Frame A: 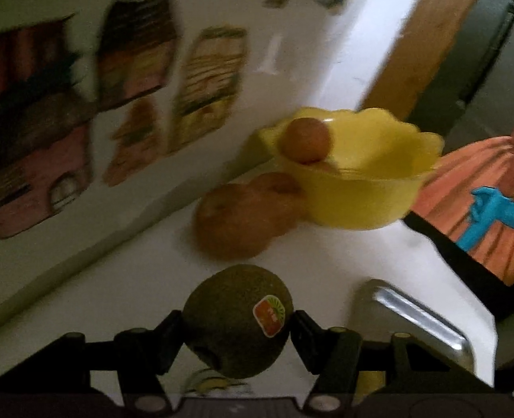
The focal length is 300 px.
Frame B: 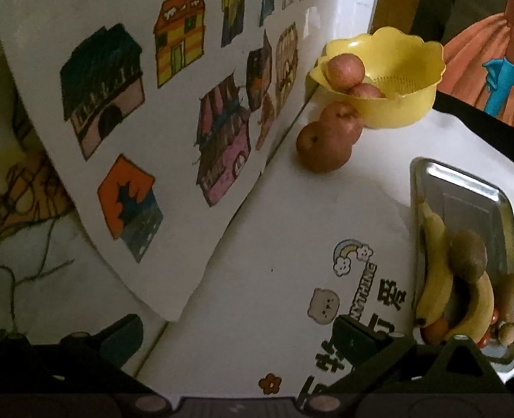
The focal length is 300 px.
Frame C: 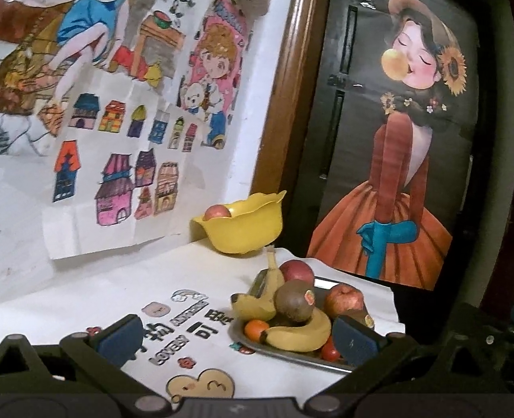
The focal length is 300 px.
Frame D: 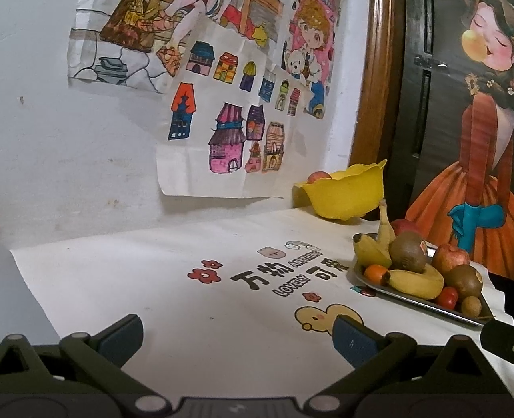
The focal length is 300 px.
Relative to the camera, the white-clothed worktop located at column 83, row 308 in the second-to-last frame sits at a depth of 309 mm.
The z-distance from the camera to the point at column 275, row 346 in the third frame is 318 mm.
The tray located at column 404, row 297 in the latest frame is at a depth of 288 mm.
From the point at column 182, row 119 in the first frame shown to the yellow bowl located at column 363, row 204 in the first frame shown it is 190 mm.
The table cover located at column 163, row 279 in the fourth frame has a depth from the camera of 253 mm.
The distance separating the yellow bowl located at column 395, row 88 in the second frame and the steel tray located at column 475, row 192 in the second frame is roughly 230 mm.
